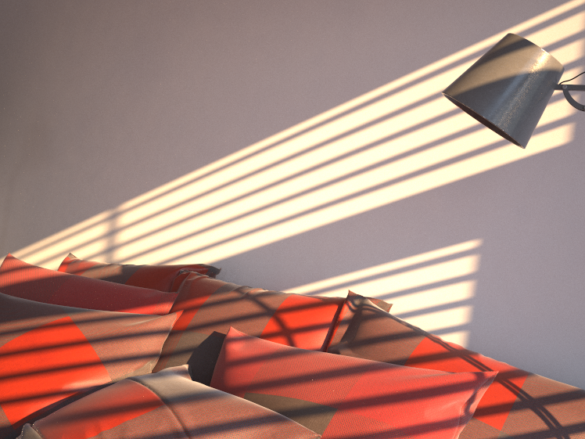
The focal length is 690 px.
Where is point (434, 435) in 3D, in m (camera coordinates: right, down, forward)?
(0.28, 0.42, 1.35)

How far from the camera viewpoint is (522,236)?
1861 millimetres

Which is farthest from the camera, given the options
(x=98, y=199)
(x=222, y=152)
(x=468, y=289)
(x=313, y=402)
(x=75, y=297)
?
(x=98, y=199)

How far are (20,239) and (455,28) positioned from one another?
226 cm

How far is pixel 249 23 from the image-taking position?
2.50m

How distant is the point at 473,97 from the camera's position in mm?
1317

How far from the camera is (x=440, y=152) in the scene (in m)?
2.02

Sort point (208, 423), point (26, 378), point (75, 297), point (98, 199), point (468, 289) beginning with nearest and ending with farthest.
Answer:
point (208, 423) < point (26, 378) < point (468, 289) < point (75, 297) < point (98, 199)

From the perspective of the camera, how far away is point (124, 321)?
1.98 metres

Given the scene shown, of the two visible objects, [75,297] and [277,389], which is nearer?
[277,389]

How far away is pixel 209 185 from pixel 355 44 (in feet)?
2.41

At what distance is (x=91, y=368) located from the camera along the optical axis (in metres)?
1.82

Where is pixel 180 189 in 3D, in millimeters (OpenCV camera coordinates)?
(-431, -114, 2647)

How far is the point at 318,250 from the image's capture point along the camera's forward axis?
224cm

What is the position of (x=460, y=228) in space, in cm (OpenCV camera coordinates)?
(47, 3, 197)

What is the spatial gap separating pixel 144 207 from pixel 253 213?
572mm

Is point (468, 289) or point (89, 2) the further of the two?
point (89, 2)

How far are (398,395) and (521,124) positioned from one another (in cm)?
57

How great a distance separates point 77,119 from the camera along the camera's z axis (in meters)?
3.08

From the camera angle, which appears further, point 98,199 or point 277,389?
point 98,199

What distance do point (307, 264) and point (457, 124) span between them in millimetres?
641

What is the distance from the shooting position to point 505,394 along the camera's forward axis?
157 cm

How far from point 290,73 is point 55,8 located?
1.48 m
